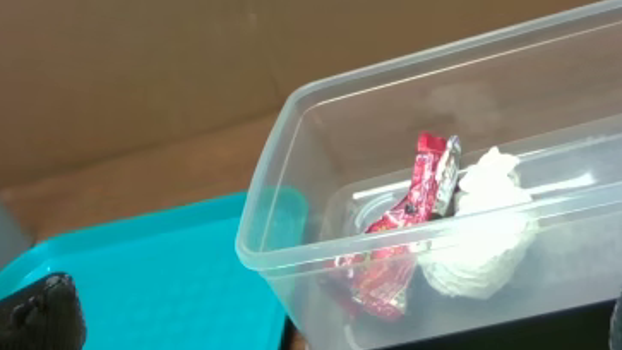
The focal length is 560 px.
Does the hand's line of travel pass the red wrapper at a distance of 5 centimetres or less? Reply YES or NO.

NO

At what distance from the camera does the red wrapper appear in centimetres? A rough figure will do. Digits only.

25

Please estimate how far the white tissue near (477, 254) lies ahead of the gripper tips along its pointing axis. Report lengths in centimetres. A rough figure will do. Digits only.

12

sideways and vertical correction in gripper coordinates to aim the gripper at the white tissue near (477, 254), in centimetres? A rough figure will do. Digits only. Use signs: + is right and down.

6, 9

